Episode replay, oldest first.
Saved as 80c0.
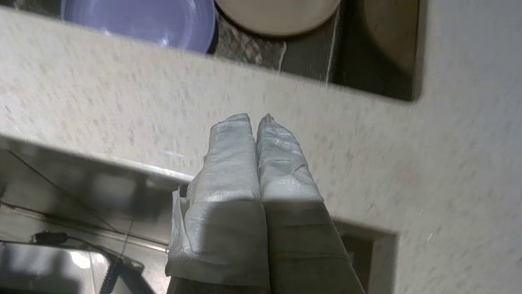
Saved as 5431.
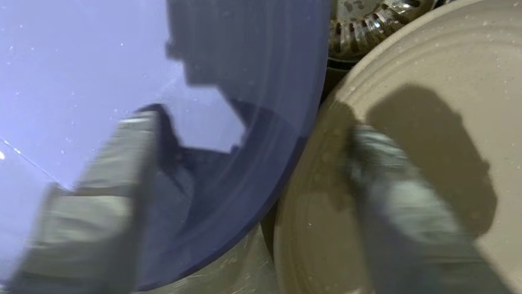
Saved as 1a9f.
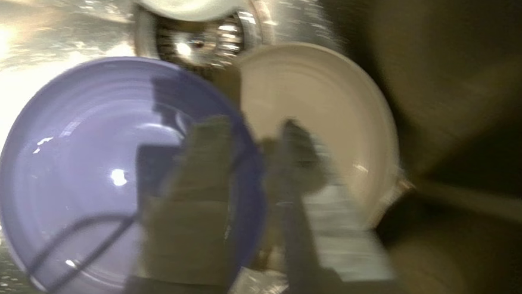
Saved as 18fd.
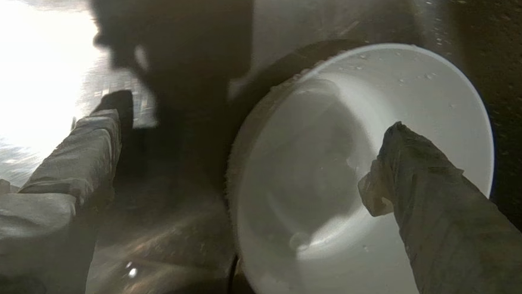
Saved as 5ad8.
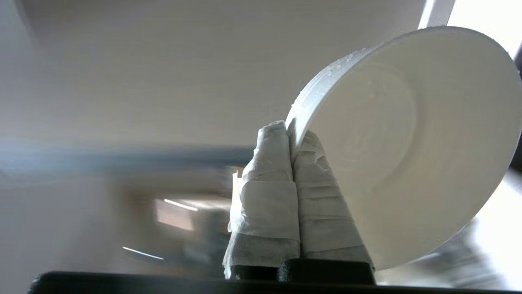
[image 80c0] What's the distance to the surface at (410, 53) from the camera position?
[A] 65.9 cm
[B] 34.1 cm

[B] 34.1 cm

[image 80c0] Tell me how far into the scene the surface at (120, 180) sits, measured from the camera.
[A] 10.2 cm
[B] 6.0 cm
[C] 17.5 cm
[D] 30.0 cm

[D] 30.0 cm

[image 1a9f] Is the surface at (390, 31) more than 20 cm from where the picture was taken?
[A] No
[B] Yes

[B] Yes

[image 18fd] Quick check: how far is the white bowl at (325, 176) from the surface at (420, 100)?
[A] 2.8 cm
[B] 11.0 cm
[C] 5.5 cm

[C] 5.5 cm

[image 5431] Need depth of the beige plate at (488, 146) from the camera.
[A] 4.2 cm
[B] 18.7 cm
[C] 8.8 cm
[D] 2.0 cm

[B] 18.7 cm

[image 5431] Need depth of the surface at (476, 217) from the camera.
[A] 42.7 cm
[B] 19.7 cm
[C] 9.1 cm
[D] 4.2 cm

[B] 19.7 cm

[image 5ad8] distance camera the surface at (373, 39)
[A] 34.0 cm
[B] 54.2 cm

[B] 54.2 cm

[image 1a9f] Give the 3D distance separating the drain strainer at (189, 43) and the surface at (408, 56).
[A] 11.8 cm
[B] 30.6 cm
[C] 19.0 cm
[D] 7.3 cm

[C] 19.0 cm

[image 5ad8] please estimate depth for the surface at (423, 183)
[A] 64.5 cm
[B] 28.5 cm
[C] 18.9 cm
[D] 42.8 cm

[C] 18.9 cm

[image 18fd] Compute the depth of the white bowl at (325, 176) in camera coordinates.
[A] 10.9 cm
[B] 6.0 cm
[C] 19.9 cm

[C] 19.9 cm

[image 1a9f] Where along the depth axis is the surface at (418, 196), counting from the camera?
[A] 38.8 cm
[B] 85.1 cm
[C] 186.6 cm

[A] 38.8 cm

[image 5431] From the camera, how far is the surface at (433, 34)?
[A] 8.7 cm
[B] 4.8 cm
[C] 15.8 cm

[C] 15.8 cm

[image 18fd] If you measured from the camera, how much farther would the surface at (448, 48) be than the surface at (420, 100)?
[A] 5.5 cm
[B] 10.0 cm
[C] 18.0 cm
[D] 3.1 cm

[D] 3.1 cm

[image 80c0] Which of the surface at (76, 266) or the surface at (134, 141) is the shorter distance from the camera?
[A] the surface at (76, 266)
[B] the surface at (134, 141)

[B] the surface at (134, 141)

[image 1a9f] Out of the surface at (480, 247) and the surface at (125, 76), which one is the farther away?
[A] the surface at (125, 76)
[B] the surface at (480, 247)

[B] the surface at (480, 247)

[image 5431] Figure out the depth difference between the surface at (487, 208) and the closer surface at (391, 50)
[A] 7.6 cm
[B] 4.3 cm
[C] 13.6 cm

[B] 4.3 cm

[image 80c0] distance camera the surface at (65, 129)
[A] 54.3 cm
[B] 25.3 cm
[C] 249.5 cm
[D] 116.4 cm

[B] 25.3 cm

